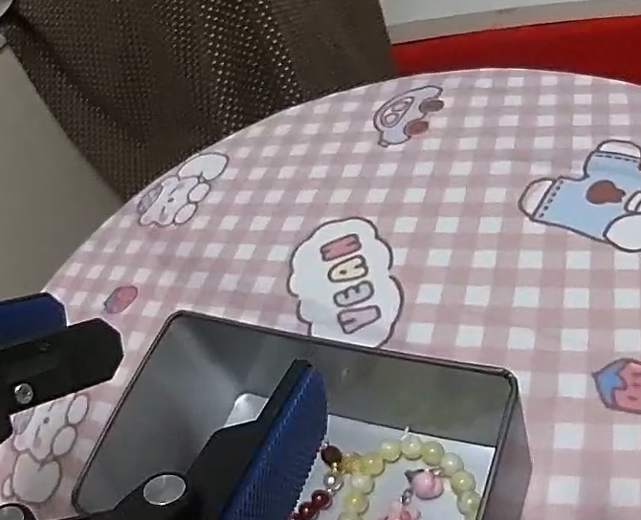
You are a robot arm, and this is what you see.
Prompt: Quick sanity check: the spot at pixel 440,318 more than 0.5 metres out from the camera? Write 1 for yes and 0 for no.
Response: 0

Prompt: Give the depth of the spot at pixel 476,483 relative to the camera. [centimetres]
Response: Close to 22 centimetres.

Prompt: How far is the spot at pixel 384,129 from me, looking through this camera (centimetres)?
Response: Around 40 centimetres.

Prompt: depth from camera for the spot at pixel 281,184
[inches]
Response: About 16 inches.

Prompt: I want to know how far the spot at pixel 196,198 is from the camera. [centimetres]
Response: Its depth is about 42 centimetres.

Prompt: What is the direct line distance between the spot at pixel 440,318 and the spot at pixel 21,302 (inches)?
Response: I'd say 7 inches.

